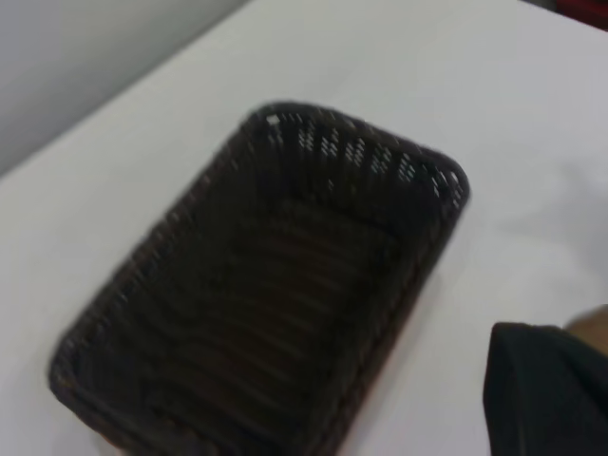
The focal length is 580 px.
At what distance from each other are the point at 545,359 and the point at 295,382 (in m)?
0.377

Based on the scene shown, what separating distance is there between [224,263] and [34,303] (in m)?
0.181

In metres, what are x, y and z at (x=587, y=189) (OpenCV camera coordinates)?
(0.295, -0.048, 0.624)

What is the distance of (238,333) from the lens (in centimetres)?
49.8

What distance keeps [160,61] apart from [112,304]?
514 millimetres

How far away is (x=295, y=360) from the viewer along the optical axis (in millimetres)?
481

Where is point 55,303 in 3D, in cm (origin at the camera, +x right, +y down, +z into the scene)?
(-23.6, 6.4, 54.6)

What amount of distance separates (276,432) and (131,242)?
0.826 feet

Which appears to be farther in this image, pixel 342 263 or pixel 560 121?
pixel 560 121

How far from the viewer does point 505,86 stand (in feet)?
2.351

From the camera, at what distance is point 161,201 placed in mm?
618

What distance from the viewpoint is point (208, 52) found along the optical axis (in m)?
0.764

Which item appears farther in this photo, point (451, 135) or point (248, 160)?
point (451, 135)

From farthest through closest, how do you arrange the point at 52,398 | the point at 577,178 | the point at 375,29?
the point at 375,29 > the point at 577,178 > the point at 52,398

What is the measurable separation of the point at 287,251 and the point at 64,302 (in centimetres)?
21.3

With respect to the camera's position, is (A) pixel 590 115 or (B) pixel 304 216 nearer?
(B) pixel 304 216

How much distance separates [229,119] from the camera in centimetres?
69.1

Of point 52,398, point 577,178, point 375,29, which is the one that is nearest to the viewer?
point 52,398

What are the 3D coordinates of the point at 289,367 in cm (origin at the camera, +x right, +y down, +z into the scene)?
(-1.7, 10.9, 47.8)

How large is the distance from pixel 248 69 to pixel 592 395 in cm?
69.9

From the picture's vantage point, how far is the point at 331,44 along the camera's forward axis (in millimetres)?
770

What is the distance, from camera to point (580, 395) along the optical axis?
0.321 feet

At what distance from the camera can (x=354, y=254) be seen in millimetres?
539
